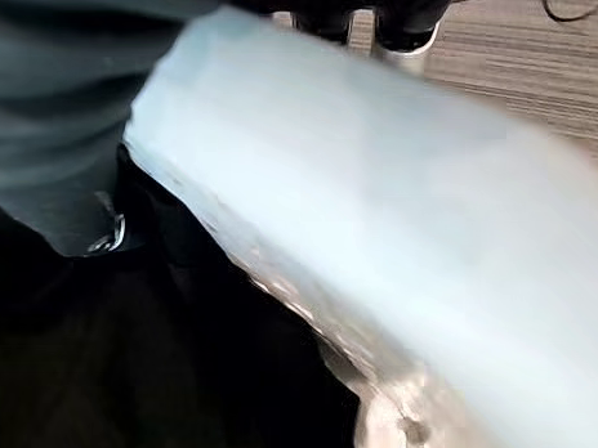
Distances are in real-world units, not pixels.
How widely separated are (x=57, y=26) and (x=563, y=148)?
0.194ft

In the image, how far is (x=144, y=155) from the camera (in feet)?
0.22

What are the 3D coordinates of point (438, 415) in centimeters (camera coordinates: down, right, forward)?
(2.8, 2.1, 6.2)

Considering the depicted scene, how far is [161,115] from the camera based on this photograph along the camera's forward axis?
60 mm

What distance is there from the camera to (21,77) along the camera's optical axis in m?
0.04

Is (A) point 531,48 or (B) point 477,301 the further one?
(A) point 531,48

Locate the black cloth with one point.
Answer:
(44, 380)

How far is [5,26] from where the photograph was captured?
3.7cm

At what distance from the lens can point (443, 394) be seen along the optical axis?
0.06 m

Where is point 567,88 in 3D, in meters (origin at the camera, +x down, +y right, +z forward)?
(-0.186, 0.366, 0.574)

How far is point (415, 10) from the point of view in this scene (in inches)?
2.94

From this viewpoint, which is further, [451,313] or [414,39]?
[414,39]

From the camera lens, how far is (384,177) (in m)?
0.05

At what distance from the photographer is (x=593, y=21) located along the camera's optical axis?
60.3cm

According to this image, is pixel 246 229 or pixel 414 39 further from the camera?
pixel 414 39

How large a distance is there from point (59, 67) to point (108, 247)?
0.06 meters

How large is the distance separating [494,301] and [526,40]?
0.70m

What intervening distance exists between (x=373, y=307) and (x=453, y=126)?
0.03 metres
